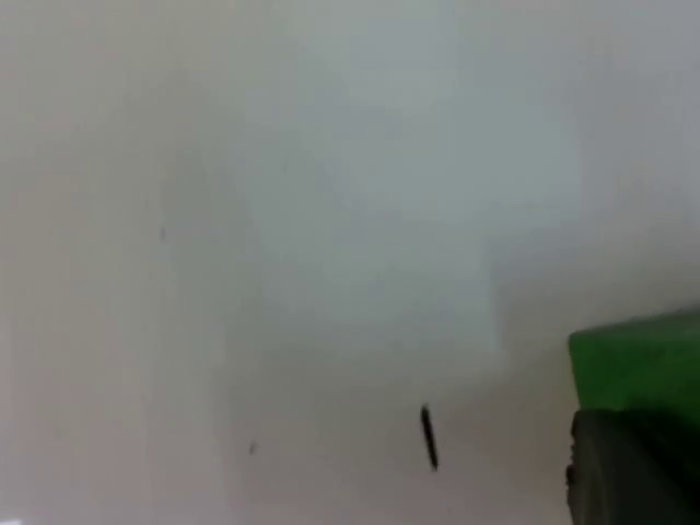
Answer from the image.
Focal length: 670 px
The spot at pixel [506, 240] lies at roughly 15.4 centimetres from the camera.
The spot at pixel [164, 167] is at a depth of 14.3 centimetres.
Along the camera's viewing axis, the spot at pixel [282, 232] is 14.6 centimetres out.
